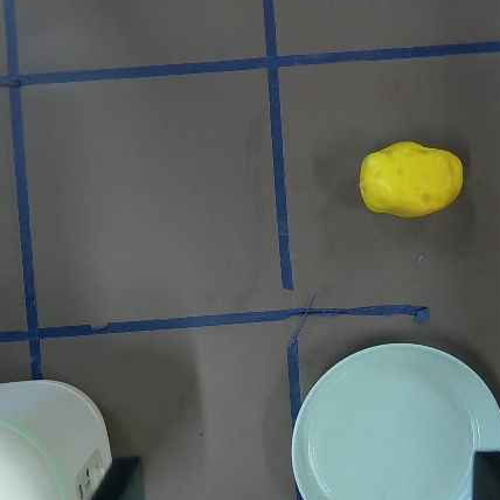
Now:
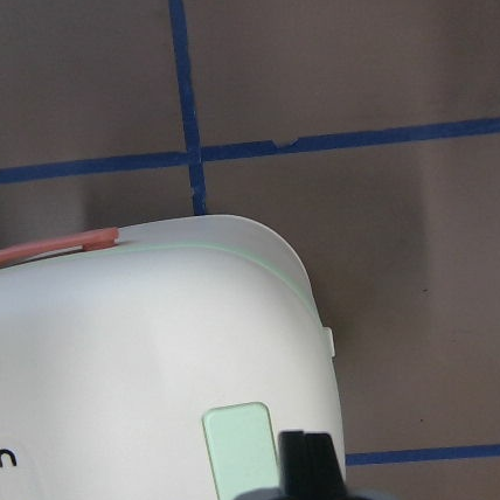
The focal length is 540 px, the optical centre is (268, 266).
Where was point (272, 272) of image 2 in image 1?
[23, 437]
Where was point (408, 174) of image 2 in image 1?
[185, 350]
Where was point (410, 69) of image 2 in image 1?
[184, 280]
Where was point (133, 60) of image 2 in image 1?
out of view
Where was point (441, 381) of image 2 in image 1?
out of view
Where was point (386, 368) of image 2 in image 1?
[174, 494]
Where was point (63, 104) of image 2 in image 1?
out of view
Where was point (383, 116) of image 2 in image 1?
[167, 310]
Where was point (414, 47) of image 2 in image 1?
[186, 265]
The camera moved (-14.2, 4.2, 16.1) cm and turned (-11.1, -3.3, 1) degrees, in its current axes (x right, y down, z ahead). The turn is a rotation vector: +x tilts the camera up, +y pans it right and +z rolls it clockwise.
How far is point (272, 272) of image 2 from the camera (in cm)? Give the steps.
Same point in image 1: (23, 437)
Lens distortion: small
With the camera's turn undone = (23, 437) rotated by (11.1, 3.3, -1) degrees = (71, 328)
Parallax in x = 71 − 272 = -201 px
Pixels from centre = 71 − 268 = -197 px
Depth = (focal length × move right − pixels from centre × move ahead) ÷ parallax = (540 × (-14.2) − (-197) × 16.1) ÷ (-201) = (-7668 − (-3171.7)) ÷ (-201) = -4496.3 ÷ (-201) = 22.4 cm
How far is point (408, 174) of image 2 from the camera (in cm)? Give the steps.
Same point in image 1: (185, 350)
Lens distortion: small
With the camera's turn undone = (185, 350) rotated by (11.1, 3.3, -1) degrees = (218, 246)
Parallax in x = 218 − 408 = -190 px
Pixels from centre = 218 − 268 = -50 px
Depth = (focal length × move right − pixels from centre × move ahead) ÷ parallax = (540 × (-14.2) − (-50) × 16.1) ÷ (-190) = (-7668 − (-805)) ÷ (-190) = -6863 ÷ (-190) = 36.1 cm
